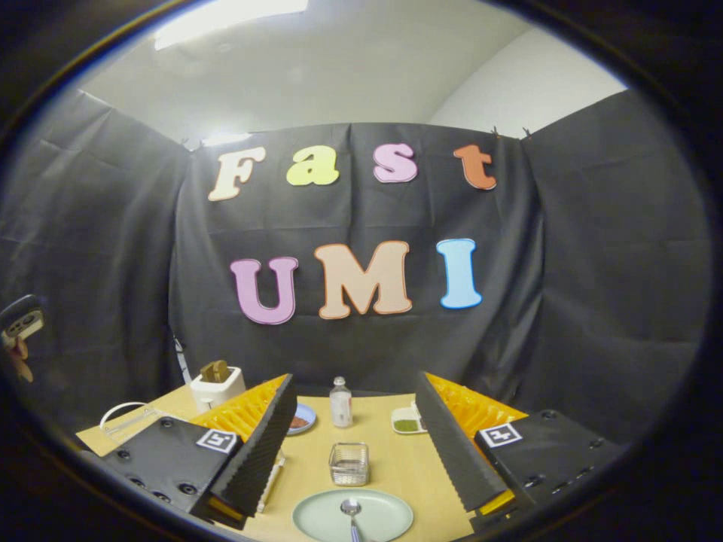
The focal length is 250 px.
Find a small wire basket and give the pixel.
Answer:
[349,463]

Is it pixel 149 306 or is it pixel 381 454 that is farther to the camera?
pixel 149 306

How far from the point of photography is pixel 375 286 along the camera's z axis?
0.91 m

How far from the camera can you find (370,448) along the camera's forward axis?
0.49 m

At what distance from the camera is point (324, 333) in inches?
35.55

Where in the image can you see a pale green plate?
[320, 516]

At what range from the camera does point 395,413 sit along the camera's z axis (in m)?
0.66

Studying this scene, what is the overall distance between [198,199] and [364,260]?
882 millimetres

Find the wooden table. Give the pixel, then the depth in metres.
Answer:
(398, 458), 0.433 metres

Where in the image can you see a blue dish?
(303,414)

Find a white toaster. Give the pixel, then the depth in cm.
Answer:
[218,391], 51.7 cm

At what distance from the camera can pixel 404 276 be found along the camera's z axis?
91.2 centimetres

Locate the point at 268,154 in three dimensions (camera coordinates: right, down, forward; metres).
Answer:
(-0.433, -0.634, 0.985)

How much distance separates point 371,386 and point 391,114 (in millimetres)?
2310

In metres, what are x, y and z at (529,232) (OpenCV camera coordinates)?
(0.738, -0.204, 0.891)

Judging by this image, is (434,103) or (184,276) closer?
(184,276)

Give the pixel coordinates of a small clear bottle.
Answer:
[340, 403]

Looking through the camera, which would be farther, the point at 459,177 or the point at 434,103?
the point at 434,103

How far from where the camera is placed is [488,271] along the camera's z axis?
0.90 metres

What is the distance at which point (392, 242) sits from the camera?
3.027 feet

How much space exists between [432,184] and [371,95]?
4.790 ft

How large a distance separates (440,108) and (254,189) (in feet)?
6.31

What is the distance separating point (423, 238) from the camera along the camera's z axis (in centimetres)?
92.9
